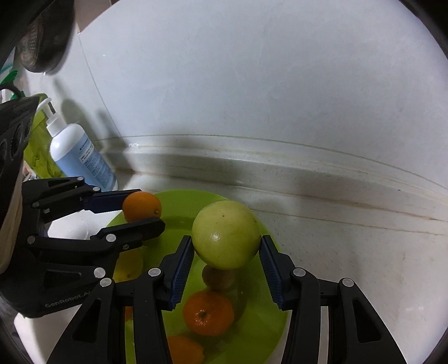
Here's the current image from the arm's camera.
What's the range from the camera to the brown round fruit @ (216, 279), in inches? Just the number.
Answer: 4.8
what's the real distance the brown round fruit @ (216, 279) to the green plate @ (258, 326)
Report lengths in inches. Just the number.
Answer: 2.2
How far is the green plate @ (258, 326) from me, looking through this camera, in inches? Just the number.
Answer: 4.2
